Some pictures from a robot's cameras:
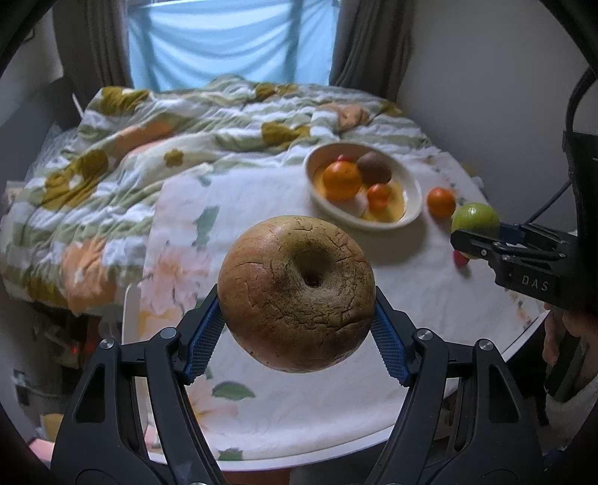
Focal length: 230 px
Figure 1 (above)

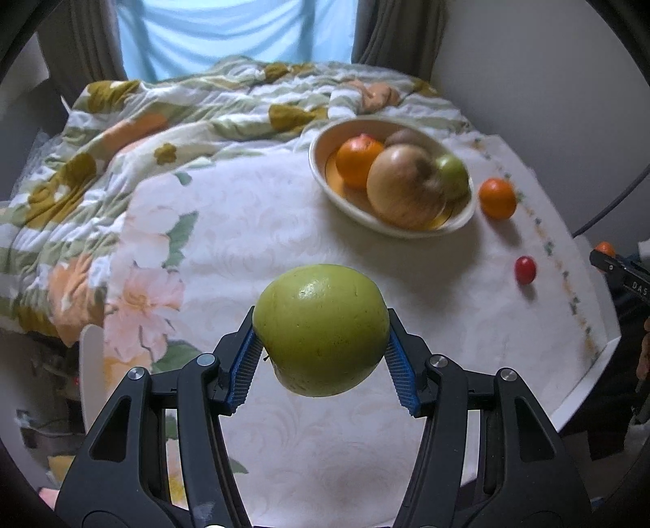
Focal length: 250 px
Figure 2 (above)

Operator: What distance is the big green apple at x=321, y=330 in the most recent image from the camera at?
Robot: ~7.6 centimeters
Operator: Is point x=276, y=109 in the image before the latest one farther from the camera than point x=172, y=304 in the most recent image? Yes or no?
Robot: yes
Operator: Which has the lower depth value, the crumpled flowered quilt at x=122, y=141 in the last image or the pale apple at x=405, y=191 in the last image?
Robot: the pale apple
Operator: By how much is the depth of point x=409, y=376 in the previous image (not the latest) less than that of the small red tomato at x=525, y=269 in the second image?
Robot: 16.2 centimeters
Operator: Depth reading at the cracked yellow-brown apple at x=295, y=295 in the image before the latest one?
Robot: ~7.7 centimeters
